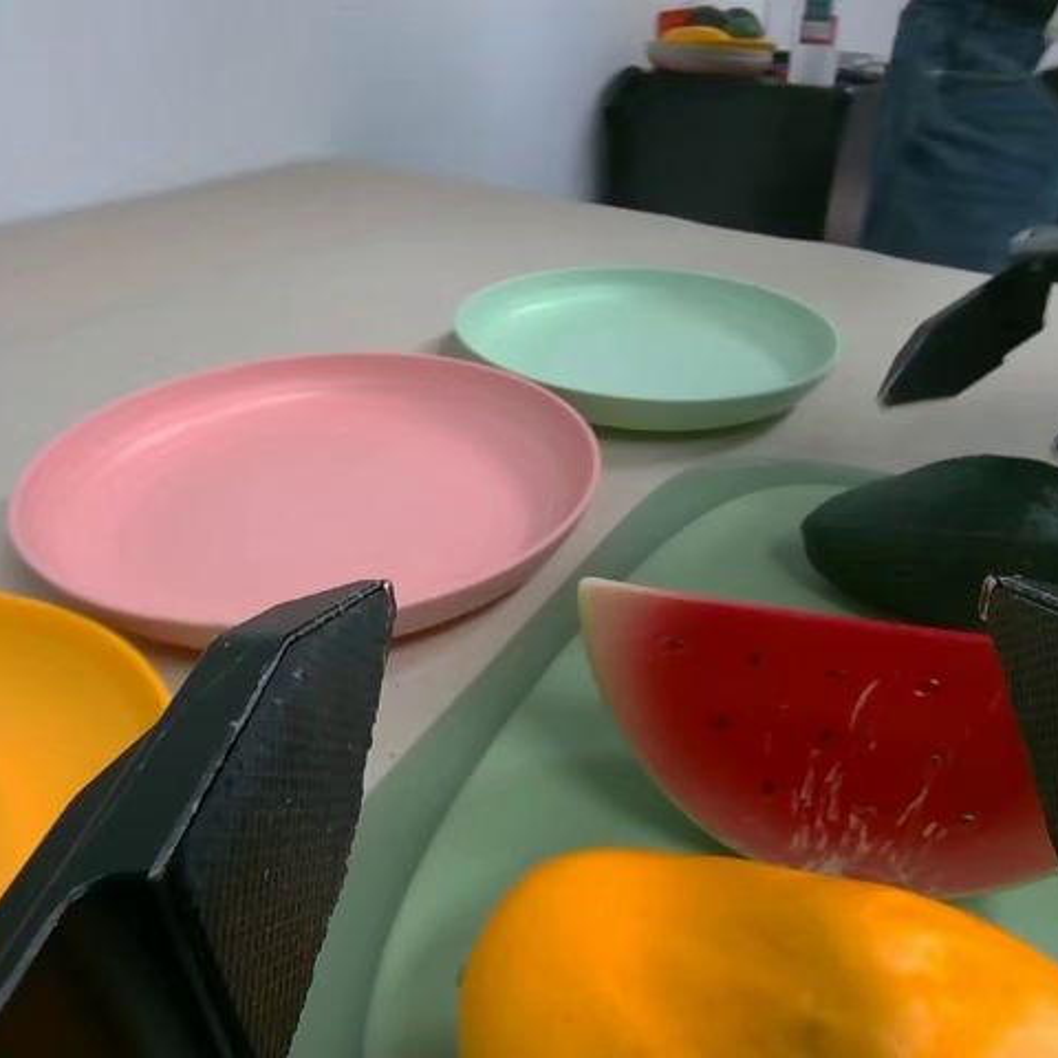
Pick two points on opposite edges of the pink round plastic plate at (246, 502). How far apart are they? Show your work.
Physical size ≈ 18.7 cm
Edges: (13, 519), (595, 477)
Size in pixels = √((595 − 13)² + (519 − 477)²) = 584 px
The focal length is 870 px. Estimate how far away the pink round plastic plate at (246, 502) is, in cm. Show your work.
Depth = focal length × physical size ÷ size in pixels = 870 × 18.7 ÷ 584 = 27.9 cm
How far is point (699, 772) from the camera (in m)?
0.180
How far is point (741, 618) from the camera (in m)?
0.172
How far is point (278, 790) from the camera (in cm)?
6.9
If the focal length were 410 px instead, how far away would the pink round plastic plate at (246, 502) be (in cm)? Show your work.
Depth = focal length × physical size ÷ size in pixels = 410 × 18.7 ÷ 584 = 13.1 cm
